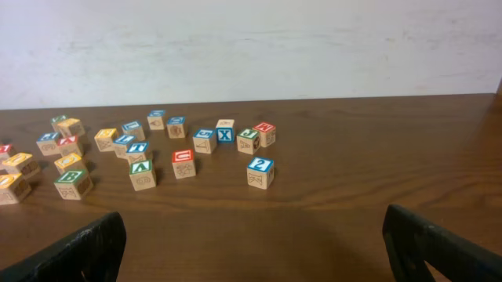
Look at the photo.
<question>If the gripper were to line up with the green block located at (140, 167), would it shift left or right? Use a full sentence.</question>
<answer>The green block located at (140, 167) lies to the gripper's left.</answer>
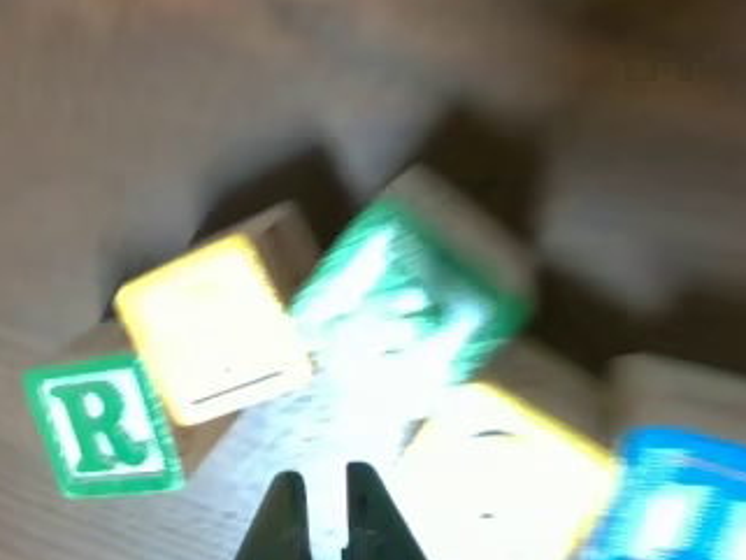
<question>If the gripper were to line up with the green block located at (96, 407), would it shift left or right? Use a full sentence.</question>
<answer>The green block located at (96, 407) lies to the gripper's left.</answer>
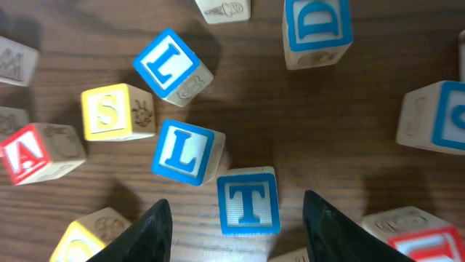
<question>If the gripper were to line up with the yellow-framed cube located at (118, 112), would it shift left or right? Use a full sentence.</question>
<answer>The yellow-framed cube located at (118, 112) lies to the gripper's left.</answer>
